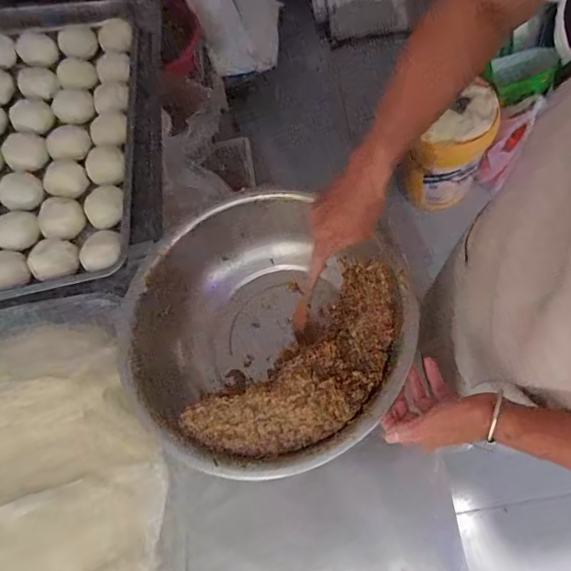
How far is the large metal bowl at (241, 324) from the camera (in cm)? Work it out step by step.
Edge pixels: (119, 333), (418, 333)
True span ≈ 42.4 cm
Apparent span = 418 - 119 = 299 px
Focal length ≈ 430 px
Depth = focal length * true span / apparent span = 430 * 42.4 / 299 = 61.0 cm
